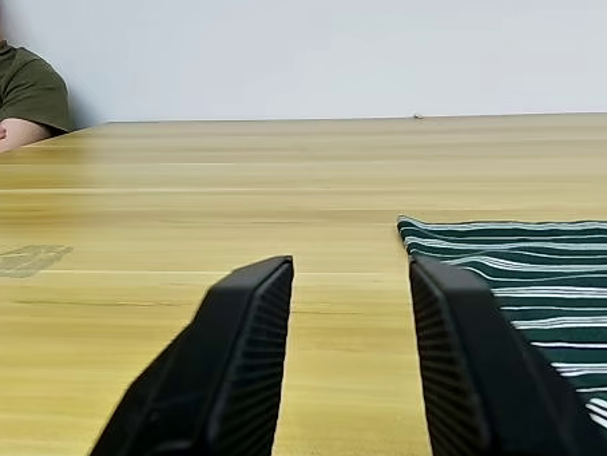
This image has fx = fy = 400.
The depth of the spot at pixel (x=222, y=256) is 0.32 metres.
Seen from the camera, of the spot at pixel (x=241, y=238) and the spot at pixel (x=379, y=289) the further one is the spot at pixel (x=241, y=238).
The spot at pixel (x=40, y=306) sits 0.28 metres from the camera.
